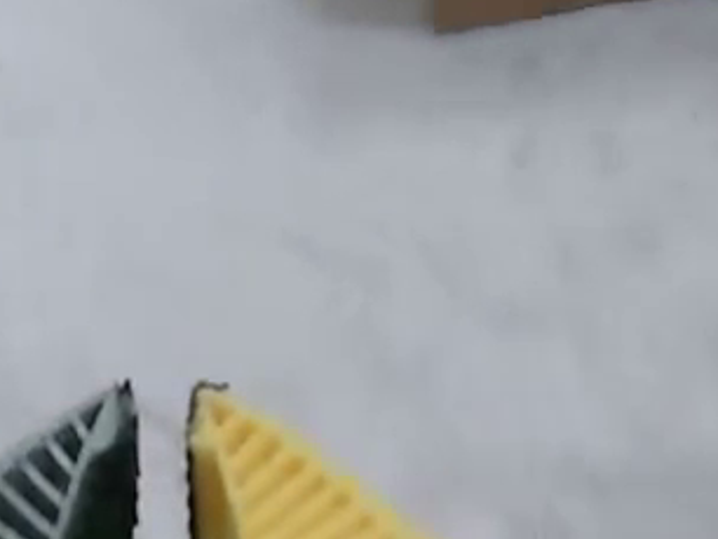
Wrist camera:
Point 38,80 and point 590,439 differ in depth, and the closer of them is point 590,439.
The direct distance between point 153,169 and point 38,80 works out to 2 in.
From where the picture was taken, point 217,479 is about 4 in away.
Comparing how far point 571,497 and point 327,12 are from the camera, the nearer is point 571,497.
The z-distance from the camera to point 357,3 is 12 in.
